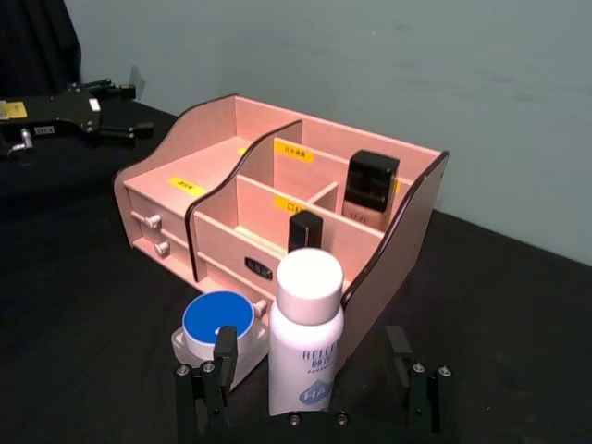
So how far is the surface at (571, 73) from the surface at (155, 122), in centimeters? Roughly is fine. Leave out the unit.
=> 70
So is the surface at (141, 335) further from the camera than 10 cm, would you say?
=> yes
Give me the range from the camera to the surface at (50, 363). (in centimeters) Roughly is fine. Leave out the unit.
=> 30
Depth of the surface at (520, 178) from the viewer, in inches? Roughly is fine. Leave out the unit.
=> 18
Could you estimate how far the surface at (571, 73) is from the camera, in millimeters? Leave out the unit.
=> 372
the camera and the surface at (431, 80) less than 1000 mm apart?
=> yes
